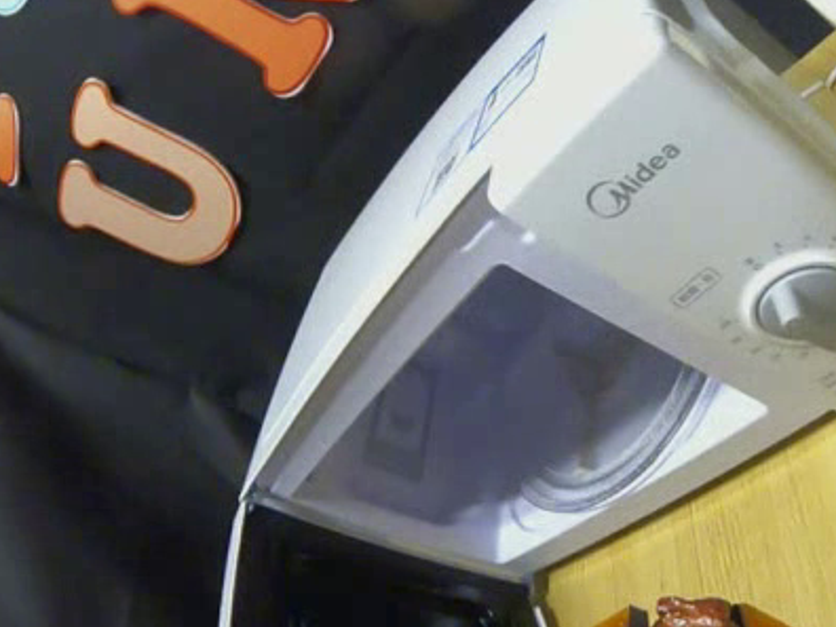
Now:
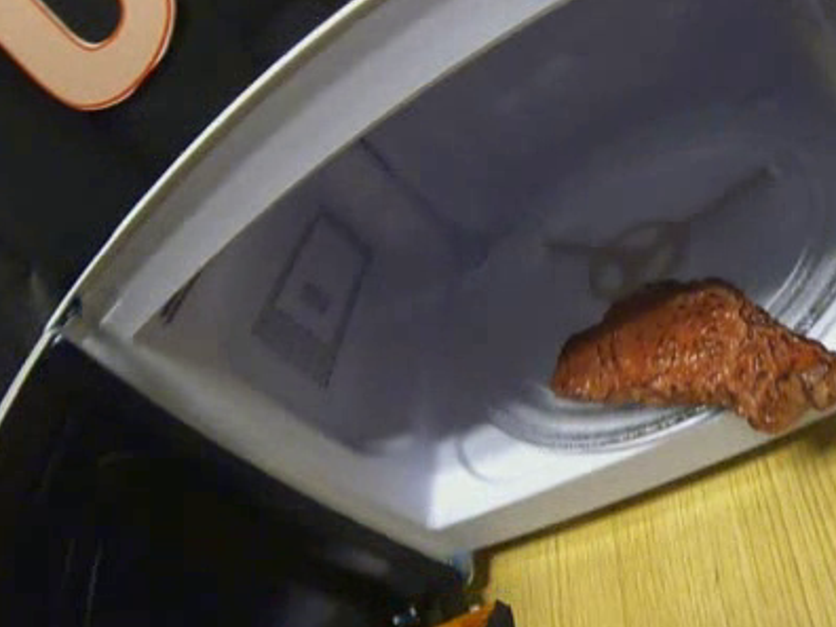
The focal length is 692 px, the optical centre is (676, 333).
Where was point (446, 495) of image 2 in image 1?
[507, 541]
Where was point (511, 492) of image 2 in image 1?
[544, 536]
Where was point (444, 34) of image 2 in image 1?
[374, 366]
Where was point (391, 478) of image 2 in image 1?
[471, 536]
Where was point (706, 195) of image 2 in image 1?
hidden
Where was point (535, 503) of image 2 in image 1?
[558, 541]
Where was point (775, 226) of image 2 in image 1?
hidden
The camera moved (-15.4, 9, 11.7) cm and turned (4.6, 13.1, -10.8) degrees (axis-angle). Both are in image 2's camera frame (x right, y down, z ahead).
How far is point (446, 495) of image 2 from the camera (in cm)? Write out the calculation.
In image 1: (507, 541)
Lens distortion: too large to triangulate
Depth by eye ~ 31.6 cm
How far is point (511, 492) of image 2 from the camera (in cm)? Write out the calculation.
In image 1: (544, 536)
Lens distortion: too large to triangulate
Depth by eye ~ 29.8 cm
